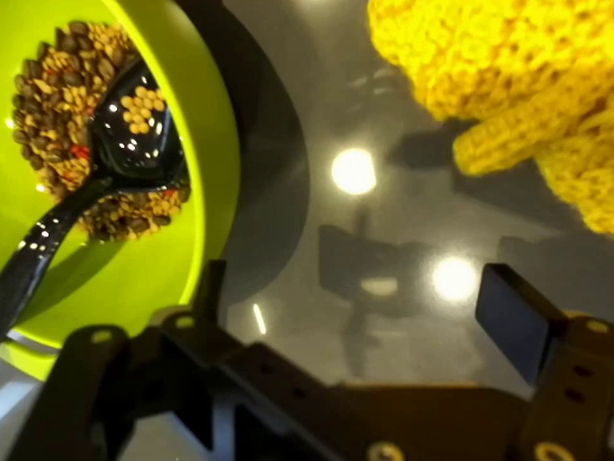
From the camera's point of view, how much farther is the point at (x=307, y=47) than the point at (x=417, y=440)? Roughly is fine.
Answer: 13 centimeters
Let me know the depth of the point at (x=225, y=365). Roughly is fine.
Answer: 9 centimeters
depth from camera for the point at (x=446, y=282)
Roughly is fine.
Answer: 25 centimeters
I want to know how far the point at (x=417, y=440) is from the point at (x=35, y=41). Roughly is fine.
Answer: 26 centimeters
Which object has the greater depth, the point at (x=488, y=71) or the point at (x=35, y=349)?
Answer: the point at (x=35, y=349)
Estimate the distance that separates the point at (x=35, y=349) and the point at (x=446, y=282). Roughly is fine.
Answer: 22 centimeters
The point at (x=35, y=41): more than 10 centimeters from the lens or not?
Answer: yes
